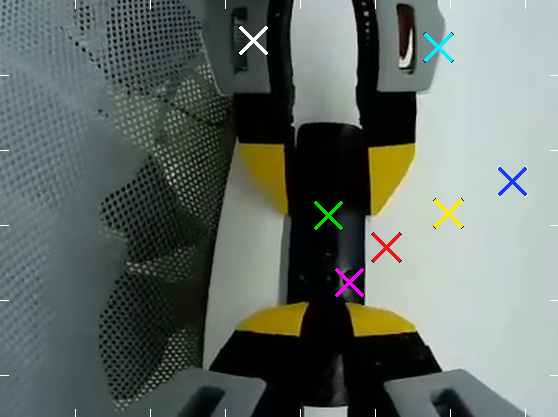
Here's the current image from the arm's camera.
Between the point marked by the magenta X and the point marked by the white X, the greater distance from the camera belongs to the point marked by the magenta X.
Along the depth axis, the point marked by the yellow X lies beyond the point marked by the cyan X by 6.2 cm.
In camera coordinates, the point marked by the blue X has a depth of 13.6 cm.
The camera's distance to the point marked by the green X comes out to 14.0 cm.
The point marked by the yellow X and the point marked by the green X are 7.0 cm apart.
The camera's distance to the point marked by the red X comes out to 14.4 cm.
